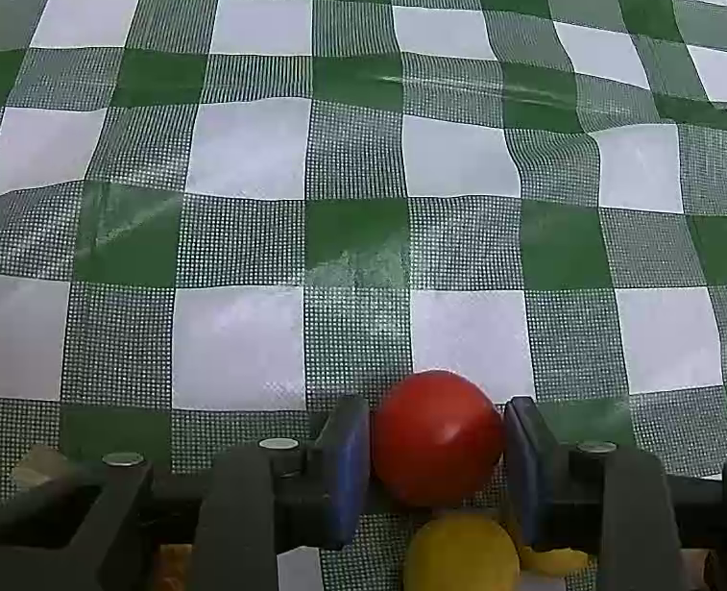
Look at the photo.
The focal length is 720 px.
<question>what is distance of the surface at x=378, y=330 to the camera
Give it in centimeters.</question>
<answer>18.3 centimeters from the camera.</answer>
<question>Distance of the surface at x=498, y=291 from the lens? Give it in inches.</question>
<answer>Around 7.6 inches.</answer>
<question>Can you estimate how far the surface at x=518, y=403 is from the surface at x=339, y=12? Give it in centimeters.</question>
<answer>roughly 15.3 centimeters</answer>
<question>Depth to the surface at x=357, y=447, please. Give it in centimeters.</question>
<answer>Its depth is about 12.8 centimeters.</answer>
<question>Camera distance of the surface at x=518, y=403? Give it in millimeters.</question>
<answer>It's roughly 145 millimeters from the lens.</answer>
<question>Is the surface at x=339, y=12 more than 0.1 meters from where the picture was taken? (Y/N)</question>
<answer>Y</answer>
